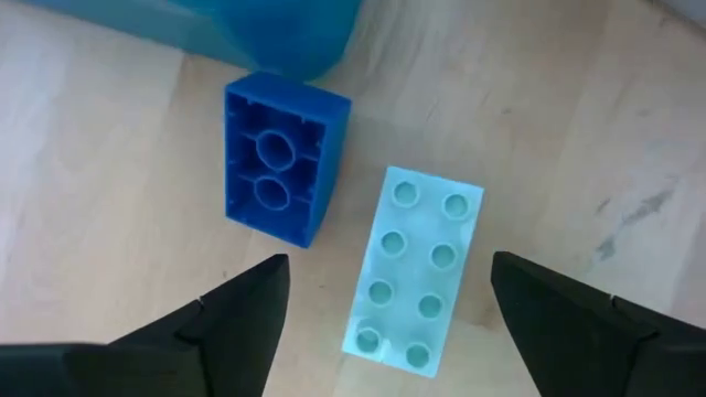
The dark blue brick @ (280, 158) doesn't move. Which direction in the frame, up or down, does the light blue brick @ (416, 271) have to travel to reach it?
1) down
2) up
2

From the camera's view, to reach the light blue brick @ (416, 271), which way must the dark blue brick @ (280, 158) travel horizontally?
1) left
2) right
2

Does the light blue brick @ (416, 271) have a width above 0.02 m?
1) No
2) Yes
2

